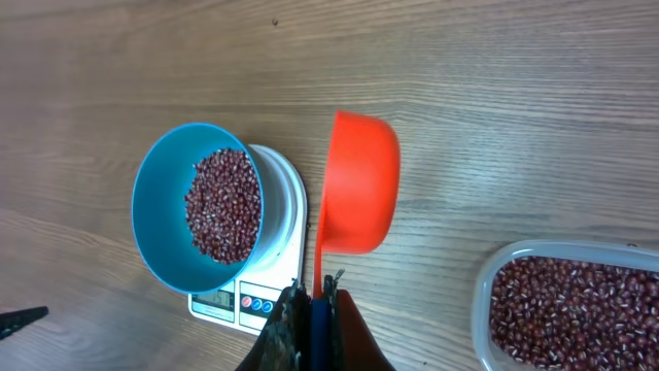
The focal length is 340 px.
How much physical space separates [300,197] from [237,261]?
9.8 cm

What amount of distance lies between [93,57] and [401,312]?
2.040 ft

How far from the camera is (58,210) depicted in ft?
1.851

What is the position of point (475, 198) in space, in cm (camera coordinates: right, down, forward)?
(14.5, 1.4, 32.6)

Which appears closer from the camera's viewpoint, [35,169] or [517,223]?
[517,223]

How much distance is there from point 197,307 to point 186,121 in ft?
0.827

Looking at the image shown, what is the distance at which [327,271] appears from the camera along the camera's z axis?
0.376 m

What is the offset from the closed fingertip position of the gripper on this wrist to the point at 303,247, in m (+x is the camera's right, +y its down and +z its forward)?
(-0.026, 0.037, 0.282)

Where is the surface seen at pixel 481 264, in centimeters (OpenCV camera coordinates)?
(14.9, 7.7, 32.0)

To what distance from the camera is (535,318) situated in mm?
275

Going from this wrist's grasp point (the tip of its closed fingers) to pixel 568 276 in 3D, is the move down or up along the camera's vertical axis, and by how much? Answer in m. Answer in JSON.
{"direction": "down", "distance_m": 0.040}

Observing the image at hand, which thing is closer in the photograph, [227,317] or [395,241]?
[395,241]

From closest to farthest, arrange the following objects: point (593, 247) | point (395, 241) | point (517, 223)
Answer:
point (593, 247) < point (517, 223) < point (395, 241)

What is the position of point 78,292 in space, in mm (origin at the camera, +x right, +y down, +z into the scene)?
(-398, 173, 530)

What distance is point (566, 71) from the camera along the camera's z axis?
0.304m

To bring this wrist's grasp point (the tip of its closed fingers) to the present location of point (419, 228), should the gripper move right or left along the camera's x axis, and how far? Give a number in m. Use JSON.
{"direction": "right", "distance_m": 0.095}

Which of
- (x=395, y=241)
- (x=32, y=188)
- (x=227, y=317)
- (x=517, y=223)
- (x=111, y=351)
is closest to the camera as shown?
(x=517, y=223)

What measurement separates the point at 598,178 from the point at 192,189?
16.30 inches

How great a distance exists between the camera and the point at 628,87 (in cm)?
28.7

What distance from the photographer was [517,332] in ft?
0.910

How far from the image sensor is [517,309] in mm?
279

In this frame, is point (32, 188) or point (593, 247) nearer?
point (593, 247)

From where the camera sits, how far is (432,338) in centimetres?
33.1

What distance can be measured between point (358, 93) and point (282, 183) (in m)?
0.133

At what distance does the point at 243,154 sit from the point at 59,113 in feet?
1.460

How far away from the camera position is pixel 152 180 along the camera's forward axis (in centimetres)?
36.7

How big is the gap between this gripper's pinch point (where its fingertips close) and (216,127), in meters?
0.263
